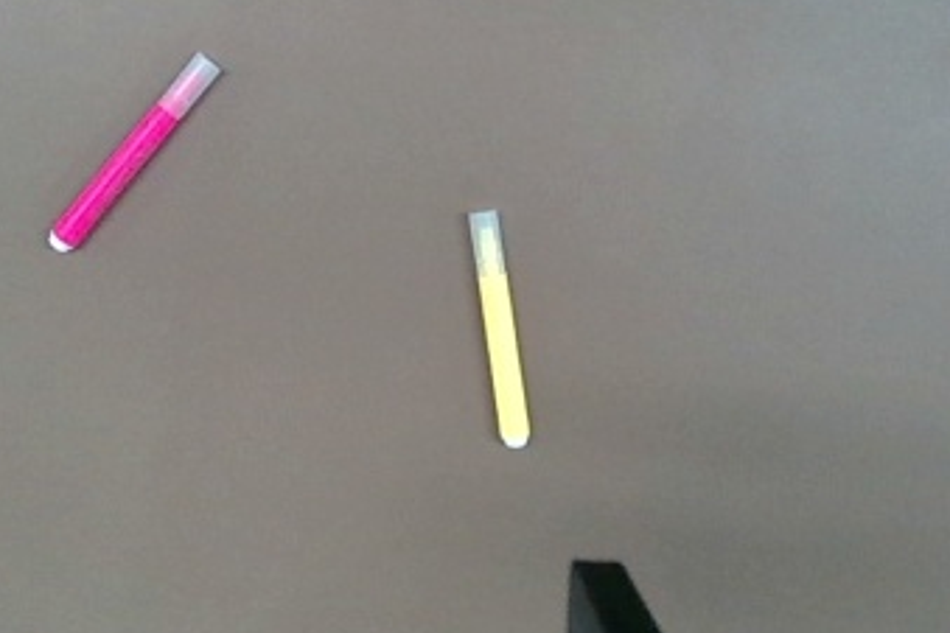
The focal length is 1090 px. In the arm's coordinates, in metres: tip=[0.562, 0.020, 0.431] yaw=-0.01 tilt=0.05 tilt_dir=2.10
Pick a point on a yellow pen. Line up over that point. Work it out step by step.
Yellow pen: at (497, 326)
Where the gripper would land: (327, 242)
Offset right in the picture ≈ 0.093 m
Offset up in the picture ≈ -0.047 m
Picture right, in the arm's axes = (cos(yaw), sin(yaw)) = (cos(-0.01), sin(-0.01)) = (1.000, -0.010)
Picture up, in the arm's axes = (-sin(yaw), cos(yaw)) = (0.010, 1.000)
Move = offset right × picture right + offset up × picture up = 0.093 × (1.000, -0.010) + (-0.047) × (0.010, 1.000) = (0.093, -0.048) m
Goal = tip + move = (0.562, 0.020) + (0.093, -0.048) = (0.655, -0.028) m
Distance to move = √(0.093² + (-0.048)²) = 0.105 m
Lined up before moving (within 0.02 m)? 0.105 ≥ 0.02, so no
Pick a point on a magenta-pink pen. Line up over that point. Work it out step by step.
Magenta-pink pen: at (130, 155)
Where the gripper would land: (327, 242)
Offset right in the picture ≈ -0.106 m
Offset up in the picture ≈ 0.050 m
Picture right, in the arm's axes = (cos(yaw), sin(yaw)) = (cos(-0.01), sin(-0.01)) = (1.000, -0.010)
Picture up, in the arm's axes = (-sin(yaw), cos(yaw)) = (0.010, 1.000)
Move = offset right × picture right + offset up × picture up = -0.106 × (1.000, -0.010) + 0.050 × (0.010, 1.000) = (-0.105, 0.051) m
Goal = tip + move = (0.562, 0.020) + (-0.105, 0.051) = (0.457, 0.071) m
Distance to move = √((-0.105)² + 0.051²) = 0.117 m
Lined up before moving (within 0.02 m)? 0.117 ≥ 0.02, so no
